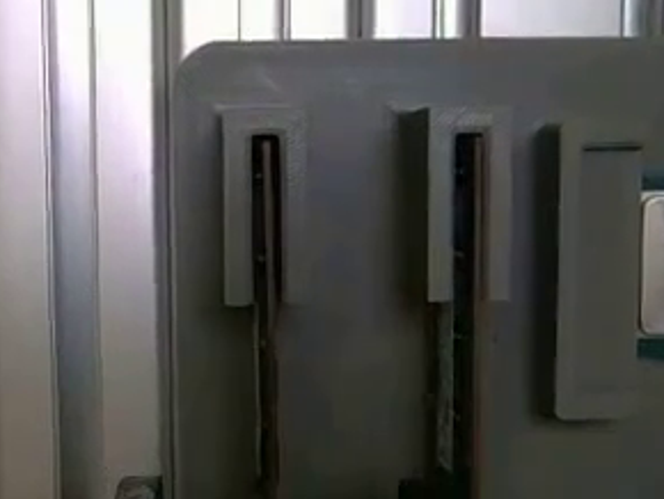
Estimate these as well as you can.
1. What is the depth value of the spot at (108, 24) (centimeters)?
18.0cm.
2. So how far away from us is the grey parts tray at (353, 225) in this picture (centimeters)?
18.4cm.
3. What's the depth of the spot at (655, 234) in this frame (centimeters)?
18.7cm.
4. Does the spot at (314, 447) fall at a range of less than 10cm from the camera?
No.
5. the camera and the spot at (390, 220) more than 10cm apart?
Yes.
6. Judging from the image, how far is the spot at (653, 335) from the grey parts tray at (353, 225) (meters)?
0.064m.
